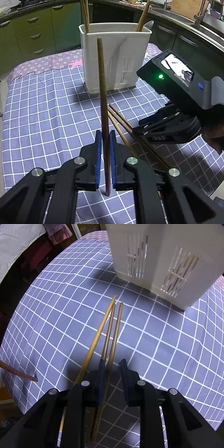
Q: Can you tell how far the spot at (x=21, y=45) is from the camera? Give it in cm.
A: 118.3 cm
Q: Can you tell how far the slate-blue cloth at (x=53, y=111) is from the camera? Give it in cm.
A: 29.0 cm
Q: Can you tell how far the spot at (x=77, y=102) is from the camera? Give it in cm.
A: 31.1 cm
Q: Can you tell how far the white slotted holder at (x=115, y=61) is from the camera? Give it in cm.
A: 27.0 cm
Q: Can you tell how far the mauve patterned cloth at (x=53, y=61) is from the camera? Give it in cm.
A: 40.5 cm
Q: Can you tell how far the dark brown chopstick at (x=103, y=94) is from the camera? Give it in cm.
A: 13.2 cm
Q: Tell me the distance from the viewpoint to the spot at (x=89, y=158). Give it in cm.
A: 8.7 cm
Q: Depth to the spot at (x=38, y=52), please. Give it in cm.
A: 141.1 cm
